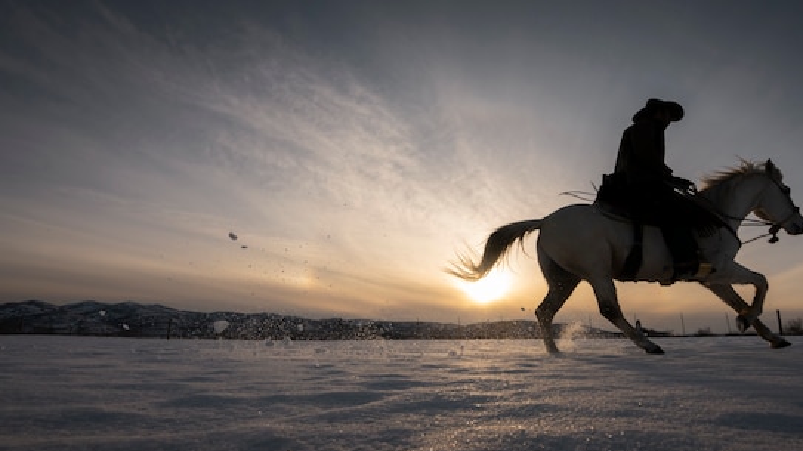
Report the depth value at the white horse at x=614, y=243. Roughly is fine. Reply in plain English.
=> The image puts the white horse at x=614, y=243 at a depth of 4.1 metres.
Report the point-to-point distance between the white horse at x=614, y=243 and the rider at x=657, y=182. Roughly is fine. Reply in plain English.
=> The real-world distance between the white horse at x=614, y=243 and the rider at x=657, y=182 is approximately 0.6 metres.
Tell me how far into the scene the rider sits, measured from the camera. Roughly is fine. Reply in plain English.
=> From the lens, the rider is about 4.1 metres away.
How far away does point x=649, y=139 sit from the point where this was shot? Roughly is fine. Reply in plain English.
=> Point x=649, y=139 is at a depth of 4.1 metres.
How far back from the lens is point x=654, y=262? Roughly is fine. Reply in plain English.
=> The estimated depth of point x=654, y=262 from the camera is 4.1 metres.
